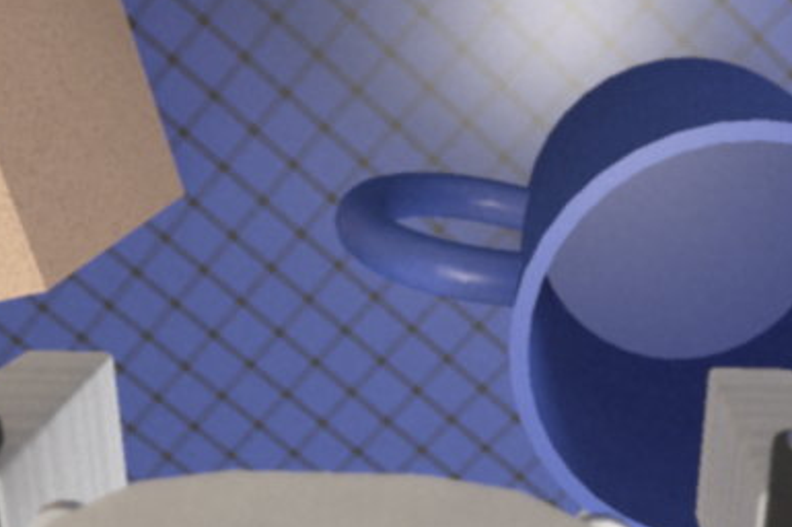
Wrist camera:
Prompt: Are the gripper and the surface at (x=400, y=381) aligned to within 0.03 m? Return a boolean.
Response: false

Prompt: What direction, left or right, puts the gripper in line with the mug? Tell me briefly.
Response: Going by the photo, right.

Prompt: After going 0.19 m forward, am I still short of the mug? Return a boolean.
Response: false

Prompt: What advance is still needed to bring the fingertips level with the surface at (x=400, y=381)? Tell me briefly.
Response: 0.156 m.

